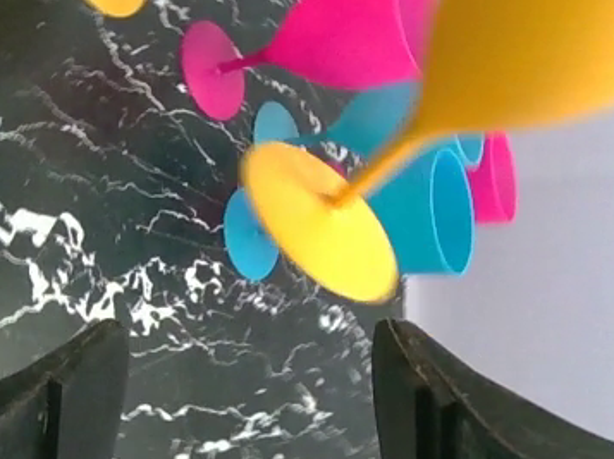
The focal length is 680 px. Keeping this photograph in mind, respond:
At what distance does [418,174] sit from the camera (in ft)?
1.43

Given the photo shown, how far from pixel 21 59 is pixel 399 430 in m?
0.32

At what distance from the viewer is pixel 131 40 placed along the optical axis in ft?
1.42

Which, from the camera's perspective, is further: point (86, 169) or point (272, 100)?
point (272, 100)

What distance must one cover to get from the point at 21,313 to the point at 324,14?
25.9 cm

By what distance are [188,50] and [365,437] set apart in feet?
1.35

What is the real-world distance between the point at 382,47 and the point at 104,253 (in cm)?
20.8

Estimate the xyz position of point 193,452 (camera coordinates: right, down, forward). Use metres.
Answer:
(-0.077, 0.151, 0.448)

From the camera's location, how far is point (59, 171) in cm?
37.2

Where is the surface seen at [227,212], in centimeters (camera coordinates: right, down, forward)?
(-5.9, -1.3, 50.5)

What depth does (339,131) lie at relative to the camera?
552 mm

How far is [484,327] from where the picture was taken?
78.9 centimetres

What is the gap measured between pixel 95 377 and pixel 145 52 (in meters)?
0.36

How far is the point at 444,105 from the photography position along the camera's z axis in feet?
0.73

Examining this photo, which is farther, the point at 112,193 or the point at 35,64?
the point at 112,193

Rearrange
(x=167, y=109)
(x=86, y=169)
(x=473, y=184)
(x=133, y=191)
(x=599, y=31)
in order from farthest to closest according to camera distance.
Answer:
(x=473, y=184)
(x=167, y=109)
(x=133, y=191)
(x=86, y=169)
(x=599, y=31)

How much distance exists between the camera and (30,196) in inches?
13.94

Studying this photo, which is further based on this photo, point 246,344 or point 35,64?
point 246,344

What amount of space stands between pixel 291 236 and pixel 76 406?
13.7 centimetres

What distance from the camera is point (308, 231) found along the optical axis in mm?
243

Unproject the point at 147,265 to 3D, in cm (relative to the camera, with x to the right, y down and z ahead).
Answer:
(-10.1, 2.3, 42.5)

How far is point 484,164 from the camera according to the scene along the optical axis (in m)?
0.56

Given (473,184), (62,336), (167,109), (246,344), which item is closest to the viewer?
(62,336)
